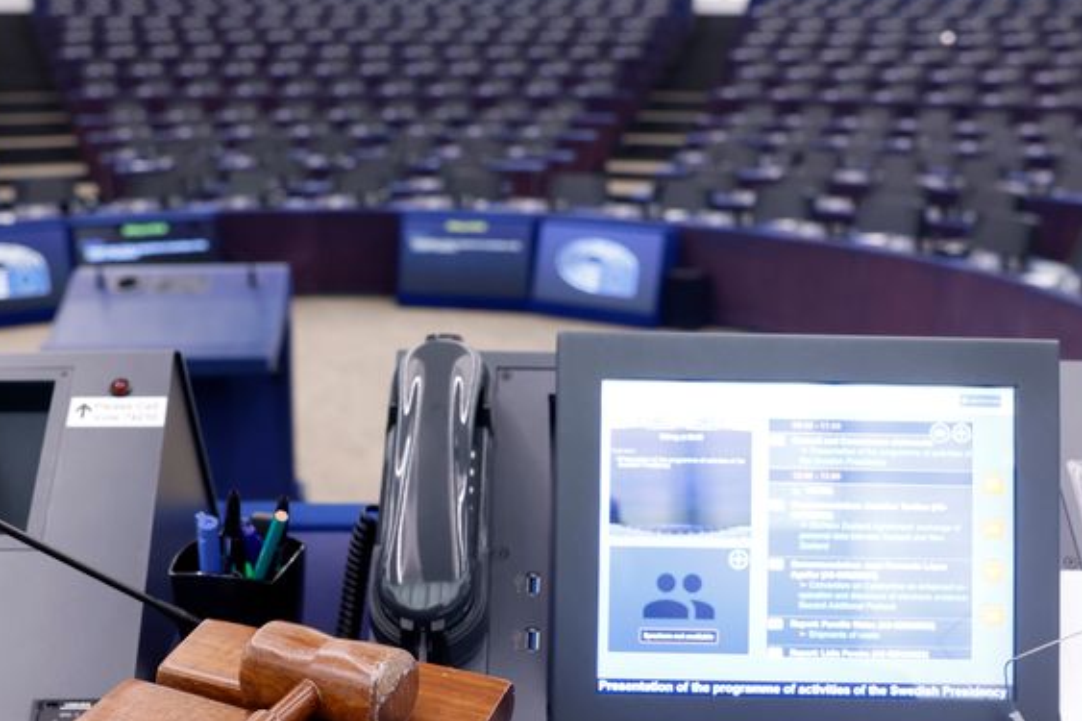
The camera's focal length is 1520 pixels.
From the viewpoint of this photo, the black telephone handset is 96.9cm away.
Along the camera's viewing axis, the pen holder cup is 102.1cm out.
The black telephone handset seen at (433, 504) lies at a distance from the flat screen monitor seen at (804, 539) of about 23.6cm.
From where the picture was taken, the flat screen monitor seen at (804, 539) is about 96.7cm away.
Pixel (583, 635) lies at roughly 96.9cm from the camera.
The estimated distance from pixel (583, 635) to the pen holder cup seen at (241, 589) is 23.0cm.
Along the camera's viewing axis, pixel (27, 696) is 99.6cm out.
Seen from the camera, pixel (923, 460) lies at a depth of 96.3cm.
